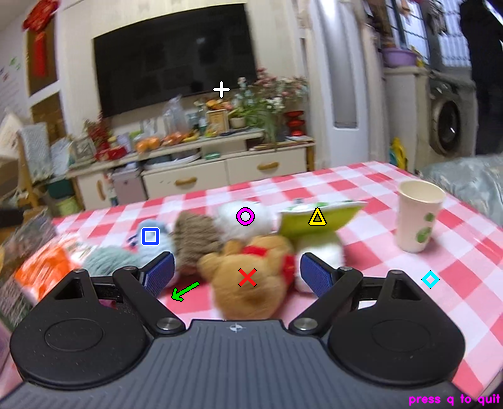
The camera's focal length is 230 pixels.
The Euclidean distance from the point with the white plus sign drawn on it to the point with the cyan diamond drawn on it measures 1475 mm.
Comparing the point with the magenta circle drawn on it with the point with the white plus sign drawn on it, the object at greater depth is the point with the white plus sign drawn on it.
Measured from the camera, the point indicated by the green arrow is 244 mm away.
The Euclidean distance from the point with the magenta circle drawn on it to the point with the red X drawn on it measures 83 mm.
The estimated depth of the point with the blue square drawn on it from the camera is 271 mm.
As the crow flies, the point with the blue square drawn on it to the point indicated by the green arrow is 78 mm.
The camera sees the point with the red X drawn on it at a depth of 180 mm.
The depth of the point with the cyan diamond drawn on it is 191 mm.
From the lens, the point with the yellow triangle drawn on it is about 229 mm away.
